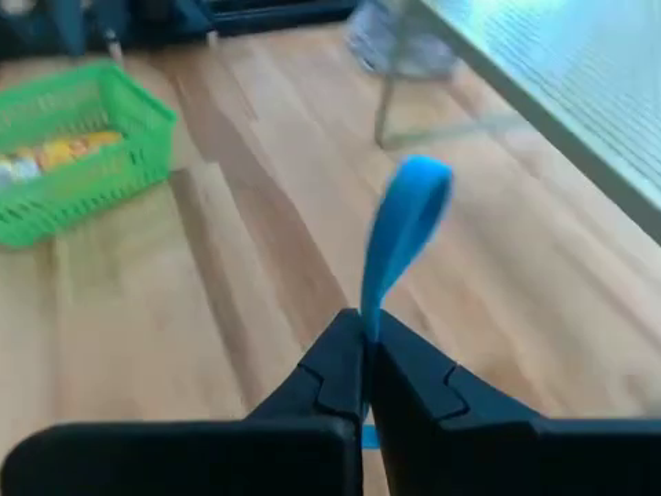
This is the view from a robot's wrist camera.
Prompt: Estimate the real-world distance between pixel 130,104 and pixel 137,287.
Response: 16.3 cm.

Prompt: Estimate the real-world distance between pixel 490,97 and pixel 153,28.
Response: 38.6 cm.

Prompt: Estimate the real-world distance between pixel 183,263 and pixel 84,58.
Response: 31.9 cm.

Prompt: Depth reading at pixel 153,28?
Response: 49.5 cm.

